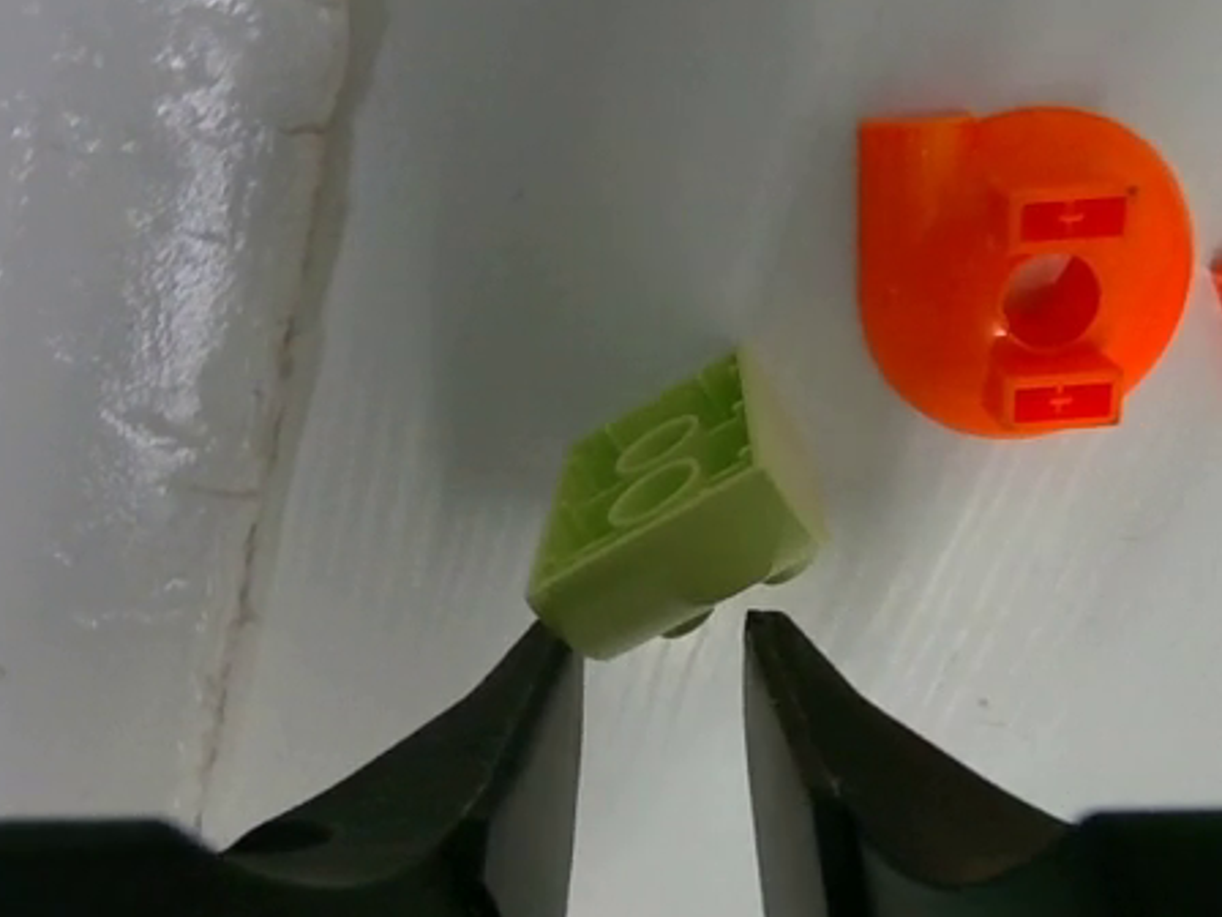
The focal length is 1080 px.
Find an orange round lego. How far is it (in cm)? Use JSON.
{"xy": [1026, 236], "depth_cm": 13.3}
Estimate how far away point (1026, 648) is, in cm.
17.6
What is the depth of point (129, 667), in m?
0.173
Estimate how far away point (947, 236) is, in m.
0.143
